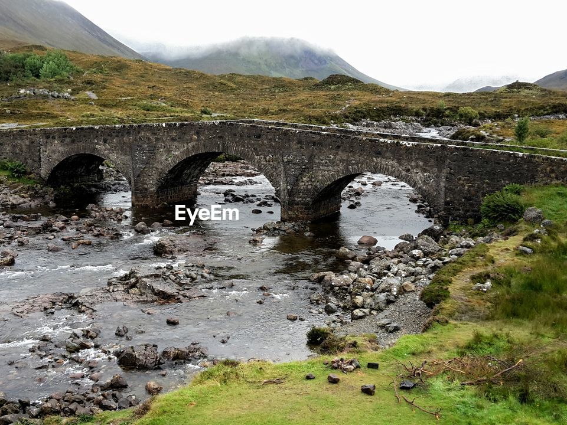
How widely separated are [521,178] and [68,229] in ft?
79.5

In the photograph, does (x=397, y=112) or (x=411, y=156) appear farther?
(x=397, y=112)

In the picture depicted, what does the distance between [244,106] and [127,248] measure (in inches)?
2038

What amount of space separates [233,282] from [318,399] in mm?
11275

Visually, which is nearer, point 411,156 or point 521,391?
point 521,391

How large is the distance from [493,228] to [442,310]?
9.40 m

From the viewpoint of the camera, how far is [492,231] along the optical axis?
23.2 m

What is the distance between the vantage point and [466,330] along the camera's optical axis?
14.1 meters

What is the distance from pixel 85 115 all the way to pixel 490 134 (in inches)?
1671

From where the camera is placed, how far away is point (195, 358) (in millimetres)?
15243

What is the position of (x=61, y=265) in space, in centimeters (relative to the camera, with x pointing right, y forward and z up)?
(-1012, 2376, -241)

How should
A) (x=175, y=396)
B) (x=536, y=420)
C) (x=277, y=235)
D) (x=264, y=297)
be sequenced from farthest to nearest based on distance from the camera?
(x=277, y=235)
(x=264, y=297)
(x=175, y=396)
(x=536, y=420)

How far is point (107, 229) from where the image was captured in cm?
3008

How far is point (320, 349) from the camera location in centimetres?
1511

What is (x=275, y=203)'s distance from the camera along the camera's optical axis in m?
37.4

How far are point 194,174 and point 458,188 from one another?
2016 centimetres

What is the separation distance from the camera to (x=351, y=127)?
194 feet

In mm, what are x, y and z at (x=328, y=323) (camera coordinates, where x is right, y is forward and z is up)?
(1458, 17250, -3651)

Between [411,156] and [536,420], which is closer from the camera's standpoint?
[536,420]

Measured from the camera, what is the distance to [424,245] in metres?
23.5

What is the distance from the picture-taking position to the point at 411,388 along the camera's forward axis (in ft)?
36.7

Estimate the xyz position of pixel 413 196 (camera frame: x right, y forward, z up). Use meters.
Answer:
(9.64, 39.26, 1.21)

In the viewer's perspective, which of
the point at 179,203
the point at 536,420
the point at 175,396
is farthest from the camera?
the point at 179,203
